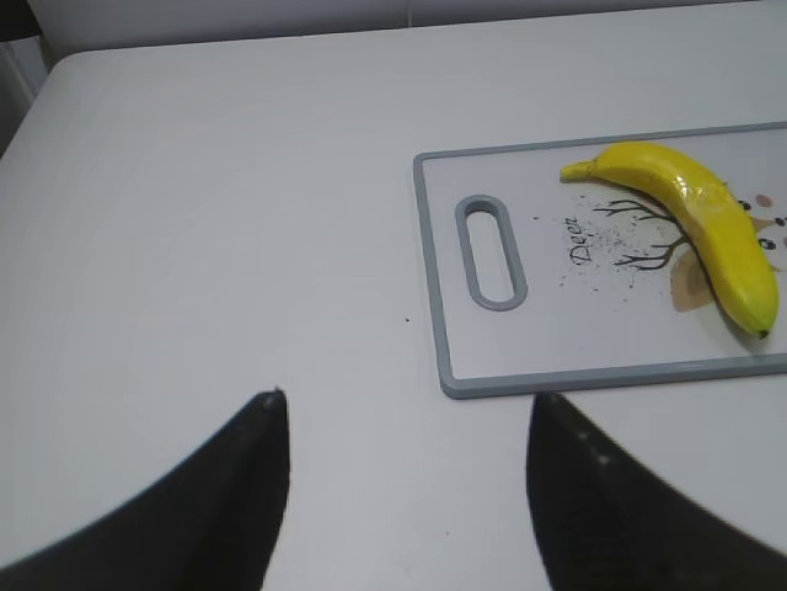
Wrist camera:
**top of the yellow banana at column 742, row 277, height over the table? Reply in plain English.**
Its top is 4 cm up.

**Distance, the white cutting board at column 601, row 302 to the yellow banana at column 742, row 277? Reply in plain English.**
About 8 cm apart.

